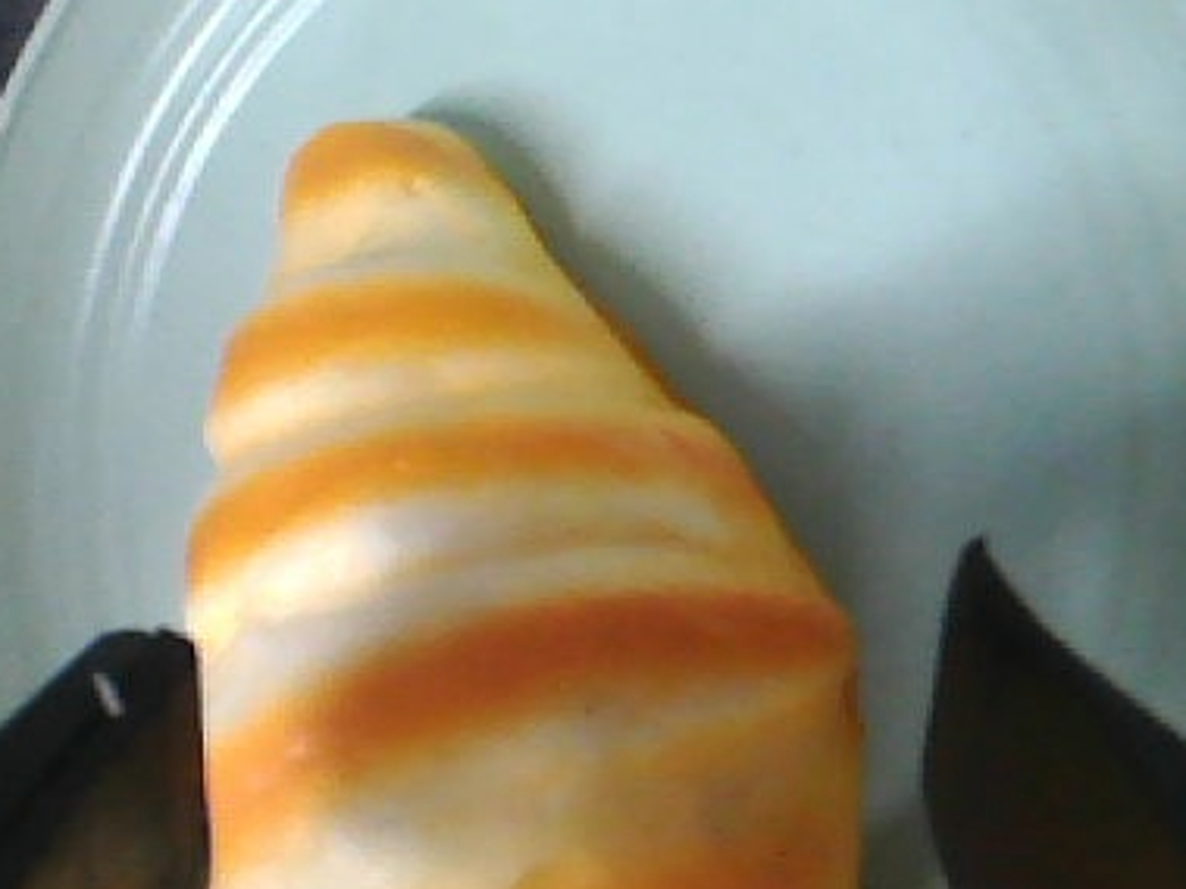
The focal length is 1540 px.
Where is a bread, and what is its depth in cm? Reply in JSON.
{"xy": [530, 730], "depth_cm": 13.6}
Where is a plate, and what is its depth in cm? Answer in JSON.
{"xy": [830, 48], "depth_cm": 18.8}
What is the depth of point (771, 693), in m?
0.141
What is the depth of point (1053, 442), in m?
0.167
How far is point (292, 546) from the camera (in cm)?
15.9
